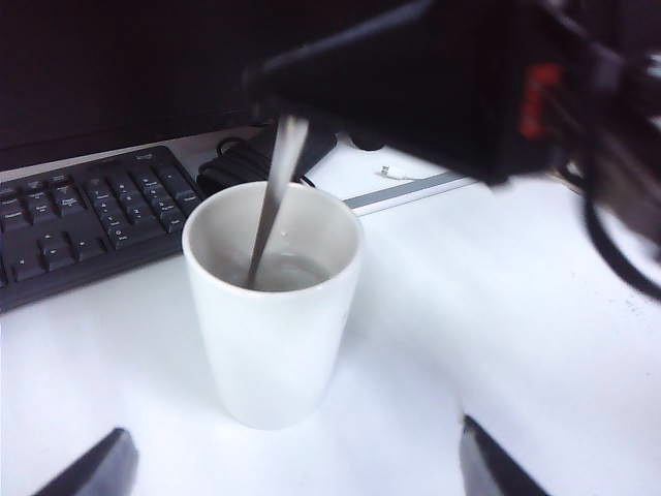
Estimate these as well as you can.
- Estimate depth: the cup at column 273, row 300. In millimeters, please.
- about 183 millimeters
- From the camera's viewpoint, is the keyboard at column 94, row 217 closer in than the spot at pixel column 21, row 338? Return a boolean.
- false
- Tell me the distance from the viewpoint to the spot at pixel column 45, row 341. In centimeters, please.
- about 29.8 centimeters
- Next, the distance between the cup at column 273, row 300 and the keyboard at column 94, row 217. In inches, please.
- about 8.9 inches
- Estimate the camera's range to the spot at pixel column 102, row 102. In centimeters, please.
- about 30.7 centimeters
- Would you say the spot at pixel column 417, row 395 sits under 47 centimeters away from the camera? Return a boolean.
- true
